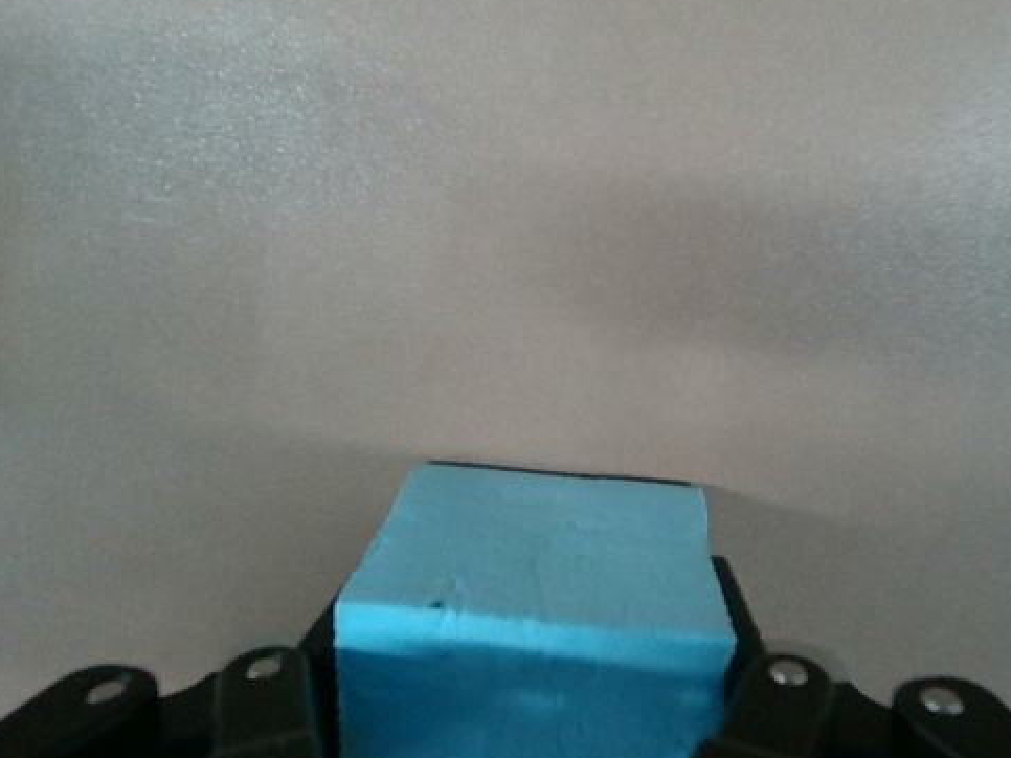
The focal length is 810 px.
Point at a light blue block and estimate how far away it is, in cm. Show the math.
Location: (536, 637)
Endpoints: (338, 635), (733, 635)
Size in pixels = 733 - 338 = 395 px
True size ≈ 5.9 cm
Depth = focal length × true size / size in pixels = 810 × 5.9 / 395 = 12.1 cm
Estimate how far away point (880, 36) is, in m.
0.161
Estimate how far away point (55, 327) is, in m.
0.171
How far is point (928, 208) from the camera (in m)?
0.166
